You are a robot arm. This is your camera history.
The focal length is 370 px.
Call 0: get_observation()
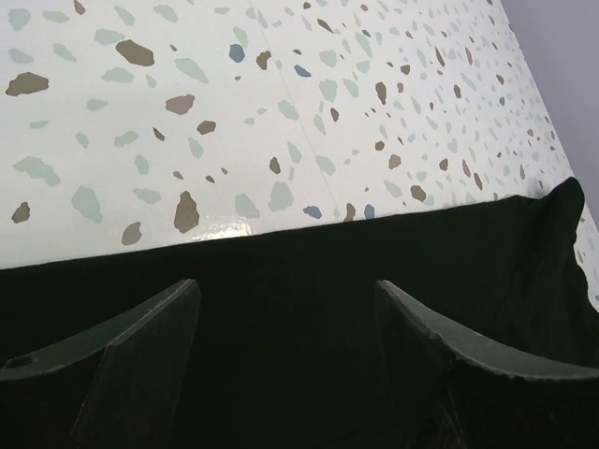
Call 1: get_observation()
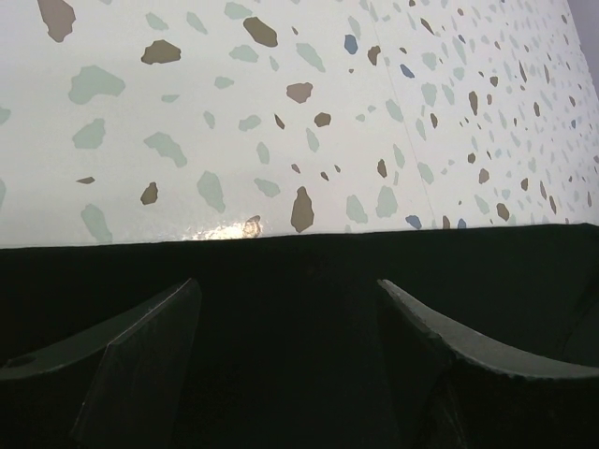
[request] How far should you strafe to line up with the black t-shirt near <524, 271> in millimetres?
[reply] Relative to the jaws, the side-to-side position of the black t-shirt near <524, 271> is 198 mm to the right.
